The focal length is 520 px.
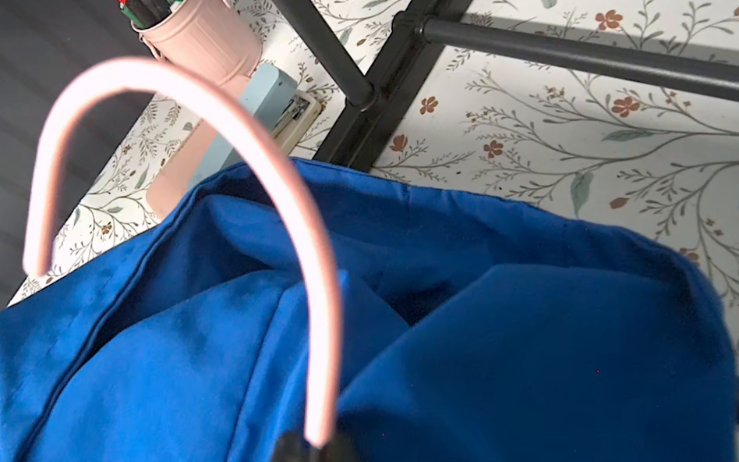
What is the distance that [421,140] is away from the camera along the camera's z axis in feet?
1.43

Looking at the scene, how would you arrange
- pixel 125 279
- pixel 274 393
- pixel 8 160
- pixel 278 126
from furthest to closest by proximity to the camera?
pixel 8 160 → pixel 278 126 → pixel 125 279 → pixel 274 393

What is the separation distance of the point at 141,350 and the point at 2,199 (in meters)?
0.61

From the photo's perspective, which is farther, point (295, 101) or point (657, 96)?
point (295, 101)

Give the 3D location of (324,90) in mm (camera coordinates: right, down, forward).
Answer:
(-47, -133, 513)

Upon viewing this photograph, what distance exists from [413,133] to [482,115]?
0.190ft

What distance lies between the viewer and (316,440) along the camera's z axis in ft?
0.30

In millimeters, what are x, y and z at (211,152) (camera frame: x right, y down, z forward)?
(-148, -69, 471)

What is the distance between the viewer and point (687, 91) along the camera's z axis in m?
0.33

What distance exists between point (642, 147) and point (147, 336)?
32.5 centimetres

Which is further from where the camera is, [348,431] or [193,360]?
[193,360]

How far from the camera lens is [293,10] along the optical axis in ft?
1.13

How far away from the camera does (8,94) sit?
1.894 ft

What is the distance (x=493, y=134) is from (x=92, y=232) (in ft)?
1.53

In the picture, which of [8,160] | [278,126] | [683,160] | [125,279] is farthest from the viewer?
[8,160]

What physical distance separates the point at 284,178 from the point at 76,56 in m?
0.68

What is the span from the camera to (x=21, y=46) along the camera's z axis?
0.57m

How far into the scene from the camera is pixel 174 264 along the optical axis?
19.2 centimetres

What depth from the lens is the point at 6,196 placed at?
61.9 cm

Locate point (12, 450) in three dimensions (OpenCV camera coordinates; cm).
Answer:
(-10.3, 5.8, 14.9)

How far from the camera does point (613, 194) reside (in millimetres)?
352

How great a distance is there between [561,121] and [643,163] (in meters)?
0.06

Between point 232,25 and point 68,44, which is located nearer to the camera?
point 232,25
